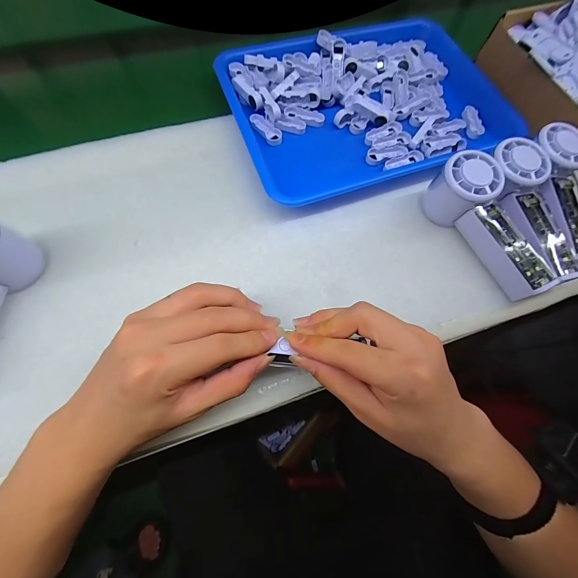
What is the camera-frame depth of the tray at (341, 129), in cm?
36.7
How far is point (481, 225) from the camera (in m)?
0.27
